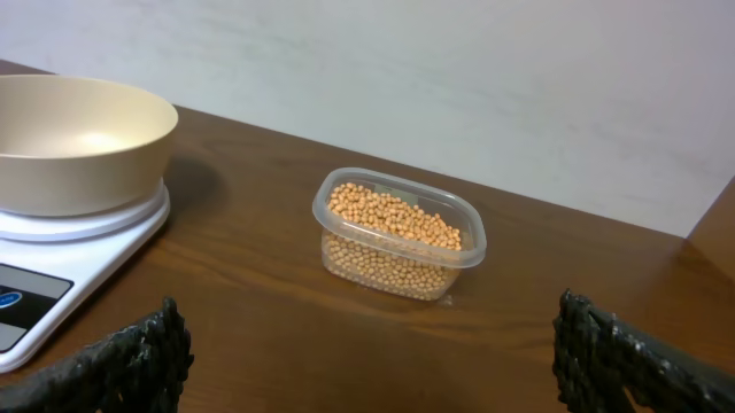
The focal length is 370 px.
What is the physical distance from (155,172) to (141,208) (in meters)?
0.033

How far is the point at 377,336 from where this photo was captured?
0.999 feet

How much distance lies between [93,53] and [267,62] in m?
0.277

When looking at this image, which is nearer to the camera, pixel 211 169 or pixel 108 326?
pixel 108 326

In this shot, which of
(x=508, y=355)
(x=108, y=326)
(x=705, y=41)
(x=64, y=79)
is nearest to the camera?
(x=108, y=326)

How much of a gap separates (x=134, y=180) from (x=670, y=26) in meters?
0.672

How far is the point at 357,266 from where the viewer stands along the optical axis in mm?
335

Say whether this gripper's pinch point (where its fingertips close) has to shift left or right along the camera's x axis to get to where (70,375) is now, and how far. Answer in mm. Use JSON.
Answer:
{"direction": "left", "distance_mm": 52}

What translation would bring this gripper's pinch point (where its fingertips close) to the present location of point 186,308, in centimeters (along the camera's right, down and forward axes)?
(-13.8, 4.6, 19.3)

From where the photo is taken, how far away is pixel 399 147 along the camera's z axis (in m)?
0.614

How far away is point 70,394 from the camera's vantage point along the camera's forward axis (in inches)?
2.48

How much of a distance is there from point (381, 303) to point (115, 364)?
0.279 metres

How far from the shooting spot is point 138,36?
0.556 m

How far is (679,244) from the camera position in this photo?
0.599 m

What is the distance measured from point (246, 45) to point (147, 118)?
0.250 meters

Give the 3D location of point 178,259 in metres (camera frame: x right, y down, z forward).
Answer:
(-0.164, 0.049, 0.329)

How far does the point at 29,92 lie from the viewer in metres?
0.330

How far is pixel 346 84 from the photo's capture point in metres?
0.568

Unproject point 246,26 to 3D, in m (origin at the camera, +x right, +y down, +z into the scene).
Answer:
(-0.171, -0.258, 0.537)

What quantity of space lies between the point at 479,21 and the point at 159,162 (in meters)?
0.446

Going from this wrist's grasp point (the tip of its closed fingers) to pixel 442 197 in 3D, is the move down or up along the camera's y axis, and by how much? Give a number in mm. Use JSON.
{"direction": "up", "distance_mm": 42}

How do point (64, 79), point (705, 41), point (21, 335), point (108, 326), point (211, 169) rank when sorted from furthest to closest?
point (705, 41)
point (211, 169)
point (64, 79)
point (108, 326)
point (21, 335)

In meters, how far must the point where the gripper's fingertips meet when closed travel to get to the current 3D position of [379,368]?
0.206

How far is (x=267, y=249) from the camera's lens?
36.6 cm

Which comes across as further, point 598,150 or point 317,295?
point 598,150

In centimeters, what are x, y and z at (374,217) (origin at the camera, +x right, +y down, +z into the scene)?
(1.0, 1.2, 35.0)
